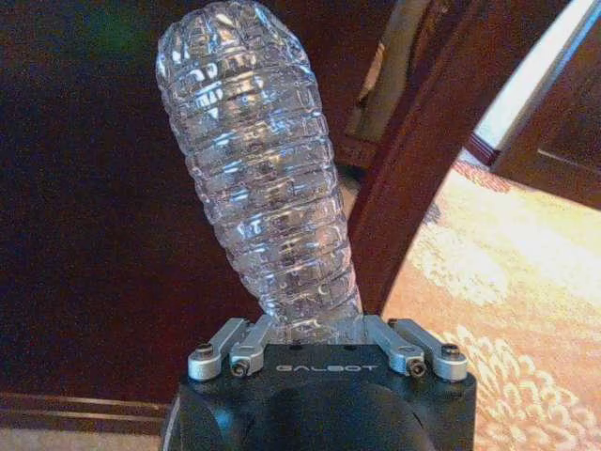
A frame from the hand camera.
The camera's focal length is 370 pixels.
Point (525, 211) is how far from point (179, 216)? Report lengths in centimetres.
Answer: ~140.4 cm
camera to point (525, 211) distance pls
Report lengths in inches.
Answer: It's roughly 58.8 in from the lens.
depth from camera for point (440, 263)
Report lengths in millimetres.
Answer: Somewhere near 997 mm.
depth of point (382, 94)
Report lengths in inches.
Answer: It's about 39.9 in away.
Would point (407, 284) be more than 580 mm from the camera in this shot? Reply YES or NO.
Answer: YES
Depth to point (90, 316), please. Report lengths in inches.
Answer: The depth is 20.0 in.
